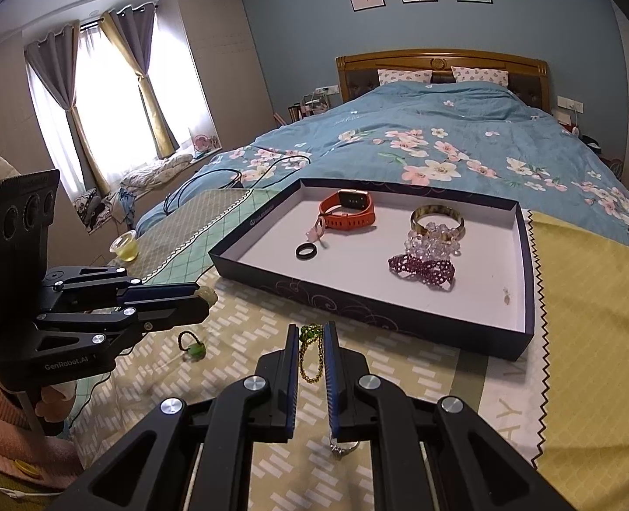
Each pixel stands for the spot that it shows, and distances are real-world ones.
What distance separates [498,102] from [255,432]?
186.8 centimetres

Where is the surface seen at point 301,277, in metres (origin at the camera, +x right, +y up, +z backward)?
(-0.013, -0.021, -0.257)

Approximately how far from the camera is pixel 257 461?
127mm

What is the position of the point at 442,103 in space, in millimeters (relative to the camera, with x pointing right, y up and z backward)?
(779, 934, -1311)

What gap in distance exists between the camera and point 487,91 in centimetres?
123.8

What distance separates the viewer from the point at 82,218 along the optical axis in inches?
56.17

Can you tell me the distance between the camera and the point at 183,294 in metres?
0.16

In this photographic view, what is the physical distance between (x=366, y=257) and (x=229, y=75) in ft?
9.06

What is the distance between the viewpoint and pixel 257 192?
0.45m

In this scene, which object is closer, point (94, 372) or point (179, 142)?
point (94, 372)

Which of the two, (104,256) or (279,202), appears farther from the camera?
(104,256)

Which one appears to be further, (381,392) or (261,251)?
(261,251)

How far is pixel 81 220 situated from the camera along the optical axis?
1.40m

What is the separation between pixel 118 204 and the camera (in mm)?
1629

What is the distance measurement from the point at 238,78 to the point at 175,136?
86.8 centimetres

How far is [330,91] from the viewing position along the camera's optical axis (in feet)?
7.39

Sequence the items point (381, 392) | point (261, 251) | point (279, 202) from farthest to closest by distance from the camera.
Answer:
point (279, 202) → point (261, 251) → point (381, 392)

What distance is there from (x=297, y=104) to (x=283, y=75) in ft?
1.52

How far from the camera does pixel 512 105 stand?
1.12 m

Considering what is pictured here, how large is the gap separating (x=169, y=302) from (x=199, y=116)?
269.7cm

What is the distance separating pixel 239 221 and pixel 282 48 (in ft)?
9.02

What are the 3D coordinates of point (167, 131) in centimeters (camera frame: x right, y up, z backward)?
(-138.5, 120.2, -208.7)

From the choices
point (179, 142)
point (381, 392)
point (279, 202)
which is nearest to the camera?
point (381, 392)
